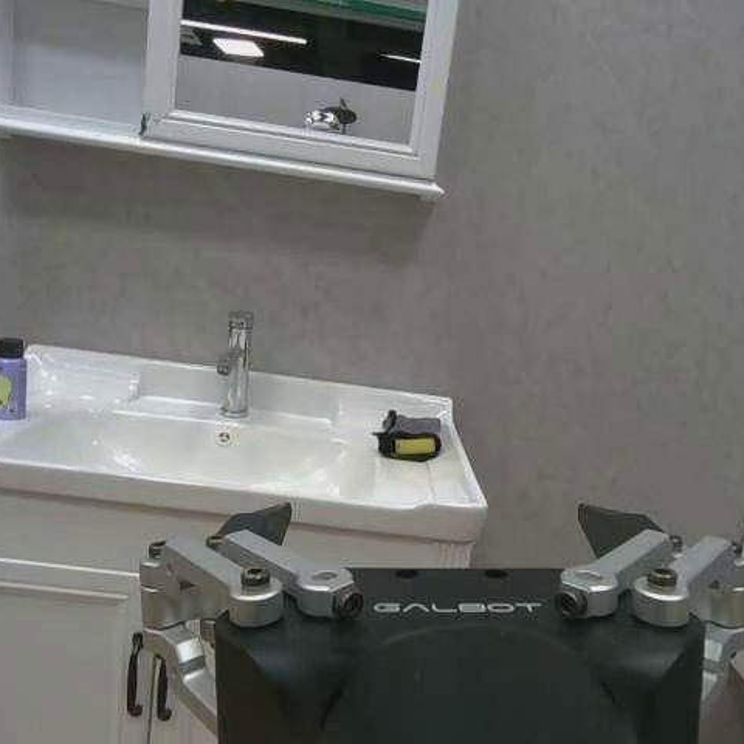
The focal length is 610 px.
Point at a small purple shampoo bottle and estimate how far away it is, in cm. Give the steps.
Location: (10, 380)
Opposite edges: (10, 338), (10, 419)
Span in pixels = 419 - 338 = 81 px
Physical span ≈ 12.7 cm
Distance from the camera = focal length * physical span / span in pixels = 610 * 12.7 / 81 = 95.6 cm
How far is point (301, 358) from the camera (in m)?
1.172
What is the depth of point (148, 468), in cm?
103.2
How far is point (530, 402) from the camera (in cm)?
121.2
